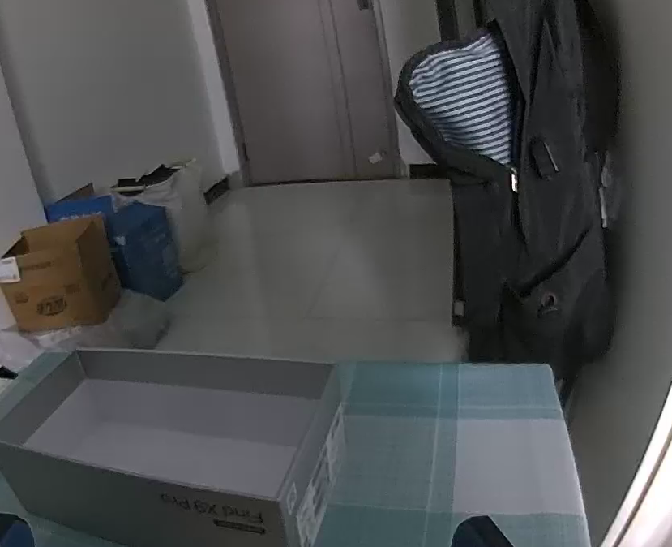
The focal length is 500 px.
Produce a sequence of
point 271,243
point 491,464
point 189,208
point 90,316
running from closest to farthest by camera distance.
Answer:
point 491,464, point 90,316, point 189,208, point 271,243

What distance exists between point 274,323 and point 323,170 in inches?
58.47

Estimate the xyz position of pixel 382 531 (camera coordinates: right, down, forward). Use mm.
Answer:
(27, 125, 223)

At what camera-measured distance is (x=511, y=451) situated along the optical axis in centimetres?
26.5

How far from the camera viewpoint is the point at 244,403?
28.0 cm

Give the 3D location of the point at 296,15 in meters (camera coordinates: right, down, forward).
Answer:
(-0.140, -1.309, 2.286)

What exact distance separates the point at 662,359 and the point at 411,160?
7.384 ft

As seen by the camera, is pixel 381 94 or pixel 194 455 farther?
pixel 381 94

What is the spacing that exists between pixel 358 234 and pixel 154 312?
857mm

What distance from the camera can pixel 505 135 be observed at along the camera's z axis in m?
0.473

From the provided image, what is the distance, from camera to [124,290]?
50.54 inches

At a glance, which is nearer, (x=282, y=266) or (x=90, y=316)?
(x=90, y=316)

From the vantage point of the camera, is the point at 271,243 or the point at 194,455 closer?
the point at 194,455

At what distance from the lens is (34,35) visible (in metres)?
1.242

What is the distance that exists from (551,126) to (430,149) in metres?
0.123

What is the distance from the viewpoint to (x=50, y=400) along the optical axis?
0.272 meters

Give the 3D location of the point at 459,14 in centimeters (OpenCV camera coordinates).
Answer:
(29.0, -58.0, 98.3)

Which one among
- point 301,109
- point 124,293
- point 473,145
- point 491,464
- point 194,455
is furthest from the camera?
point 301,109

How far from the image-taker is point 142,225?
4.473ft

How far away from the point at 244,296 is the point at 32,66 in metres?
0.997

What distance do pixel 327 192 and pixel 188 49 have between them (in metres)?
1.003

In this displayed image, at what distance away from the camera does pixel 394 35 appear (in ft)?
7.369

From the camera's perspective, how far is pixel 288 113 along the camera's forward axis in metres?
2.522
